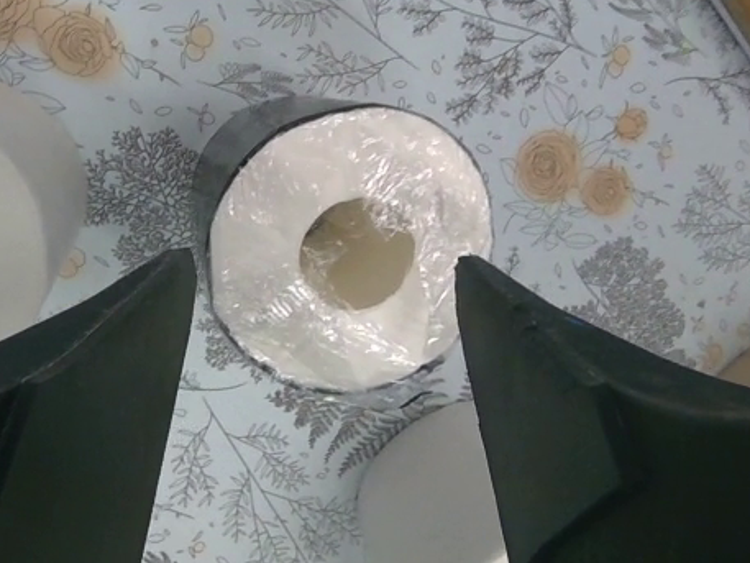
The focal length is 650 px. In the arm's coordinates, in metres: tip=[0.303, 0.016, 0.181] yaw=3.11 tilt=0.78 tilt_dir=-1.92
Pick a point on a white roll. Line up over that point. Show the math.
White roll: at (430, 526)
Spot straight below the gripper: (270, 222)
Gap right in the picture ~ 0.080 m
Gap up in the picture ~ -0.150 m
Picture right, in the arm's axes = (cos(yaw), sin(yaw)) = (cos(3.11), sin(3.11)) = (-1.000, 0.032)
Picture up, in the arm's axes = (-sin(yaw), cos(yaw)) = (-0.032, -1.000)
Move = gap right * picture right + gap up * picture up = 0.080 * (-1.000, 0.032) + (-0.150) * (-0.032, -1.000) = (-0.075, 0.153) m
Target = tip + move = (0.303, 0.016) + (-0.075, 0.153) = (0.228, 0.169) m
Length of the move = sqrt((-0.075)**2 + 0.153**2) = 0.170 m
Already lined up (within 0.02 m)? 0.170 >= 0.02, so no
